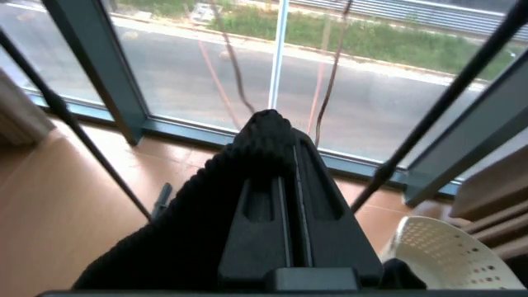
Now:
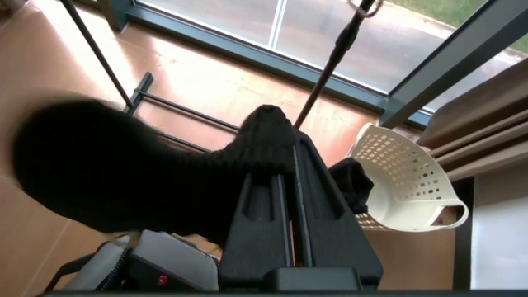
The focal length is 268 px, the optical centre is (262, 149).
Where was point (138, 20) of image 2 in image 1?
[153, 132]
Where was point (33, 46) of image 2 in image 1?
[56, 172]
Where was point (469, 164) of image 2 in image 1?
[520, 239]
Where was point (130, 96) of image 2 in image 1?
[151, 211]
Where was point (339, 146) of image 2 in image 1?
[371, 232]
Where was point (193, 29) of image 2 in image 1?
[205, 133]
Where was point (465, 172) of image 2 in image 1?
[519, 249]
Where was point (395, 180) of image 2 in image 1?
[441, 264]
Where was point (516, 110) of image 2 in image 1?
out of view
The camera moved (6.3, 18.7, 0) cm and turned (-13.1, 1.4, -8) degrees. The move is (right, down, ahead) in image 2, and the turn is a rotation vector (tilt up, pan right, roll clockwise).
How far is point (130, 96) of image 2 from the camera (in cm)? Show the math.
Match in image 1: (151, 211)
Lens distortion: small
Corrected for the turn = (151, 211) rotated by (13.1, -1.4, 8) degrees = (142, 133)
Shift in y = 133 − 96 = 37 px
Pixels from centre = 133 − 149 = -16 px
Depth = (focal length × move down − pixels from centre × move ahead) / shift = (268 × 18.7 − (-16) × 0) / 37 = (5011.6 − 0) / 37 = 5011.6 / 37 = 135.4 cm
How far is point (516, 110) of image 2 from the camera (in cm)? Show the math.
Match in image 1: out of view, so can't triangulate
Estimated depth ≈ 95.8 cm
